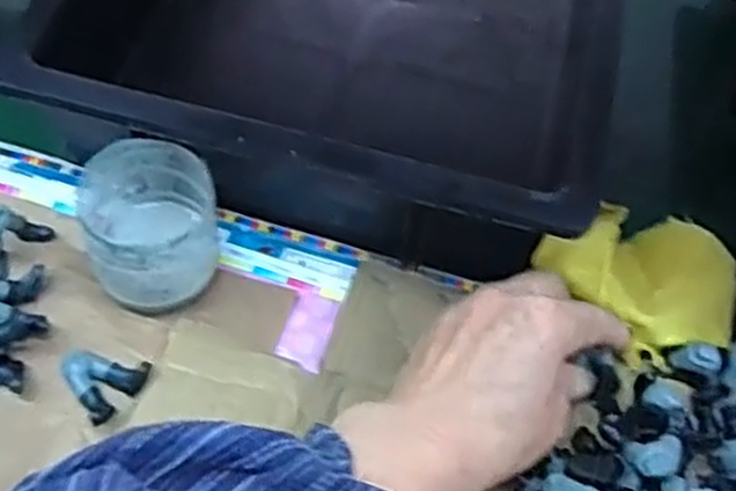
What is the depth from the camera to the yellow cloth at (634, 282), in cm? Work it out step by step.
Edges: (532, 267), (735, 267)
True size across the line of sight: about 10.6 cm
Apparent size = 735 - 532 = 203 px
Focal length: about 910 px
Distance = focal length * true size / apparent size = 910 * 10.6 / 203 = 47.5 cm
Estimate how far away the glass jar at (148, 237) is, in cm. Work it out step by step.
Edges: (149, 139), (150, 315)
True size across the line of sight: about 8.9 cm
Apparent size = sqrt((150 - 149)^2 + (315 - 139)^2) = 176 px
Distance = focal length * true size / apparent size = 910 * 8.9 / 176 = 46.0 cm
